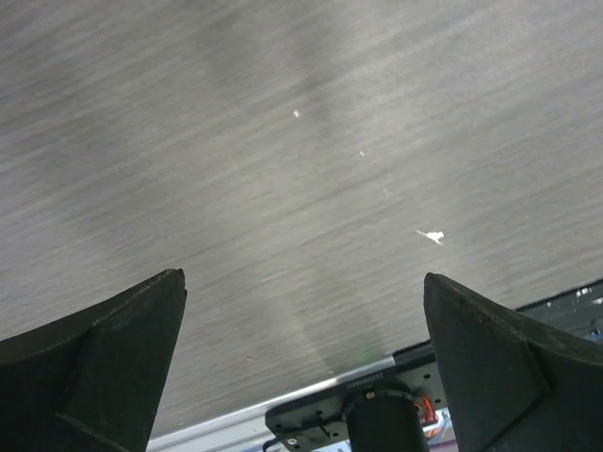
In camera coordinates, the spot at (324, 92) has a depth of 222 millimeters.
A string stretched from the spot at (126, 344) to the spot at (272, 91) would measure 158 millimeters.
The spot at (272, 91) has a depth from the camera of 220 millimeters.
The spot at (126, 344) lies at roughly 103 millimeters from the camera.
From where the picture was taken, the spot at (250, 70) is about 213 millimeters away.
